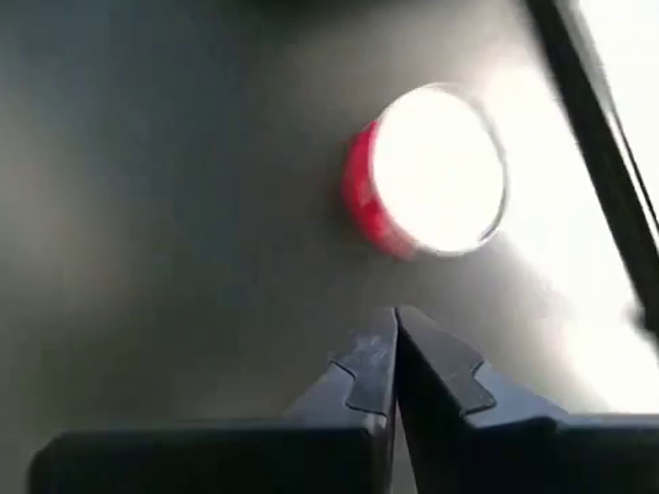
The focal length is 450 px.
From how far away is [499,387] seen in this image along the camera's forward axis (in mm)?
64

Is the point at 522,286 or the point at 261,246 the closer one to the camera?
the point at 261,246

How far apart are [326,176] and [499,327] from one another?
14.4 centimetres

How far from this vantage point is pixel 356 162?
0.751ft

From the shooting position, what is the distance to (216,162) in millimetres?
208

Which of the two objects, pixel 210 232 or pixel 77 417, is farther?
pixel 210 232

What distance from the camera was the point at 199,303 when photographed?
19.6 centimetres

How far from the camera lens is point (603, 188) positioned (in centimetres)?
33.1

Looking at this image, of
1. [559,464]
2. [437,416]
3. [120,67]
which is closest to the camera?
[559,464]

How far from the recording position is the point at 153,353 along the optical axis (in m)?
0.185

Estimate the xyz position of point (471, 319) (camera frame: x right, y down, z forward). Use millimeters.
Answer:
(86, 43, 263)

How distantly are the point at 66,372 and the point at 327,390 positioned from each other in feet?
0.491

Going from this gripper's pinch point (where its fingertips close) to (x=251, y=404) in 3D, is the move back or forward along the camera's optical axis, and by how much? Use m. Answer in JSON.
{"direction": "forward", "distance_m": 0.092}

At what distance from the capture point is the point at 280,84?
0.740ft

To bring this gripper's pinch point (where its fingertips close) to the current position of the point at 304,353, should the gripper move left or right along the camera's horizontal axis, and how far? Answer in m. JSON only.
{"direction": "left", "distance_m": 0.029}

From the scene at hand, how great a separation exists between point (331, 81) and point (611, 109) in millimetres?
226

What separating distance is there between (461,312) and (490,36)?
0.186 meters

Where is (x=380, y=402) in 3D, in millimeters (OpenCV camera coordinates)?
(7, 21, 61)

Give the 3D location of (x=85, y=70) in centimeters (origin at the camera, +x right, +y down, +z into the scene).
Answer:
(-10.1, -7.3, 18.9)

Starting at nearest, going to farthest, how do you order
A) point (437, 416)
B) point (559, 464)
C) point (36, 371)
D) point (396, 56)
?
1. point (559, 464)
2. point (437, 416)
3. point (36, 371)
4. point (396, 56)

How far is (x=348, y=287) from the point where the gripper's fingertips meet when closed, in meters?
0.123

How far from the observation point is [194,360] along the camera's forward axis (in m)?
0.191

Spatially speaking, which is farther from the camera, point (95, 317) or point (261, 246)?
point (261, 246)

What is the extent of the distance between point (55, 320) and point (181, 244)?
55mm

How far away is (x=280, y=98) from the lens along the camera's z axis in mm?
225

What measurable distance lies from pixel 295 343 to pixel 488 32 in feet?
0.787

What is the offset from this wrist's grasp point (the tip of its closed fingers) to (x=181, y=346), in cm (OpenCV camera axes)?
(-7.9, 2.3, 8.2)
